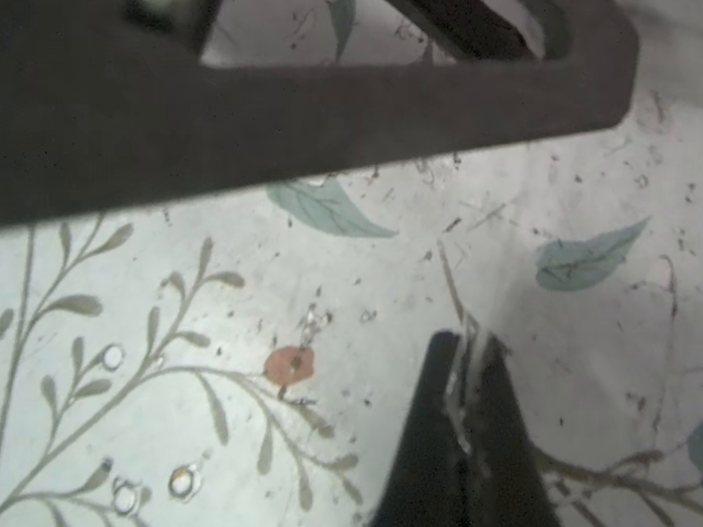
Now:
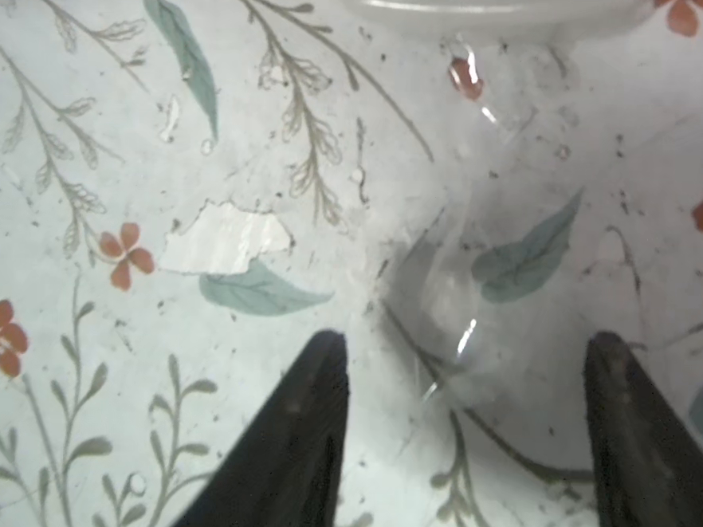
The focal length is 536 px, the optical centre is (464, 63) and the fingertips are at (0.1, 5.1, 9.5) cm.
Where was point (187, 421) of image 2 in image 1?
[197, 308]
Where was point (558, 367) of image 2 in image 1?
[585, 364]
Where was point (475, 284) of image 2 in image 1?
[533, 266]
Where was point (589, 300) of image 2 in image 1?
[629, 312]
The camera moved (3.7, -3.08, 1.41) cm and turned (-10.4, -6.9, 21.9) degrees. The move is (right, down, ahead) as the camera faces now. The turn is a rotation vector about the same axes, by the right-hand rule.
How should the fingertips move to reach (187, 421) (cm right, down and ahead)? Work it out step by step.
In image 1: (197, 308)
Lens distortion: small
Without the rotation = (197, 308) rotated by (10.4, 6.9, -21.9) degrees = (367, 253)
Parallax in x = 367 - 187 = 180 px
Pixels from centre = 367 - 464 = -97 px
Depth = (focal length × move right - pixels from centre × move ahead) / parallax = (536 × 3.7 - (-97) × 1.41) / 180 = (1983.2 - (-136.77)) / 180 = 2119.97 / 180 = 11.8 cm
Right of the camera ≈ -6.1 cm
Down from the camera ≈ 7.4 cm
Offset = (right, down, depth) - fingertips = (-6.1, 7.4, 11.8) - (0.1, 5.1, 9.5) = (-6.2, 2.3, 2.3) cm
Is that point where the fingertips would close? no
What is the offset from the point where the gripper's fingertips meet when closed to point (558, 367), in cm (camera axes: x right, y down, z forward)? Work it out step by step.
In image 1: (585, 364)
Lens distortion: small
Without the rotation = (585, 364) rotated by (10.4, 6.9, -21.9) degrees = (727, 184)
Parallax in y = 184 - 367 = -183 px
Pixels from centre = 184 - 63 = 121 px
Depth = (focal length × move down - pixels from centre × move ahead) / parallax = (536 × (-3.08) - 121 × 1.41) / (-183) = (-1650.88 - 170.61) / (-183) = -1821.49 / (-183) = 10.0 cm
Right of the camera ≈ 1.7 cm
Down from the camera ≈ 5.3 cm
Offset = (right, down, depth) - fingertips = (1.7, 5.3, 10.0) - (0.1, 5.1, 9.5) = (1.6, 0.2, 0.5) cm
Is that point where the fingertips would close? yes
